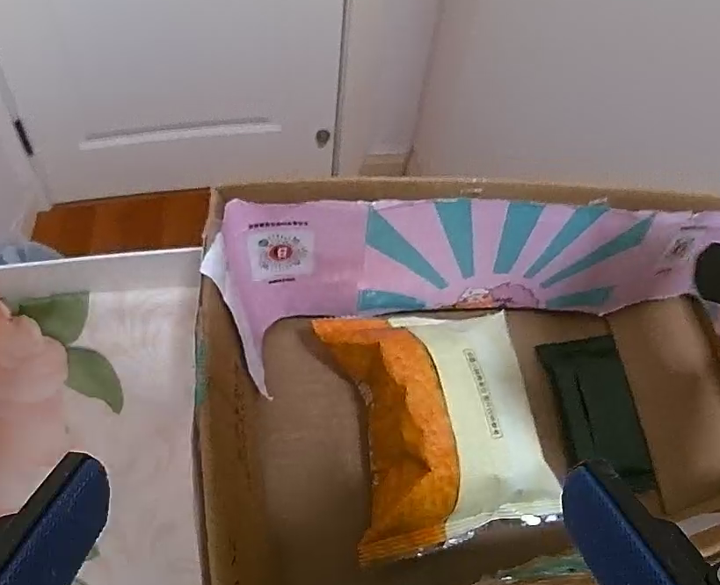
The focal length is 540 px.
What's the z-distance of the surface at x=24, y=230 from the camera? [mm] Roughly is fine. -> From the lens, the surface at x=24, y=230 is about 1163 millimeters away.
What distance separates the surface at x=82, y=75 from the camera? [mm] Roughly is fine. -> The estimated depth of the surface at x=82, y=75 from the camera is 963 millimeters.
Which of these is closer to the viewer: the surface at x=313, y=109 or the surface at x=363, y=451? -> The surface at x=313, y=109 and the surface at x=363, y=451 differ in depth, and the closer of them is the surface at x=363, y=451.
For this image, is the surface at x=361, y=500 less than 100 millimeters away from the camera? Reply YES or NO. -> NO.
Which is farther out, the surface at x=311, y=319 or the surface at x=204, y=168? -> From the camera's viewpoint, the farther of the surface at x=311, y=319 and the surface at x=204, y=168 is the surface at x=204, y=168.
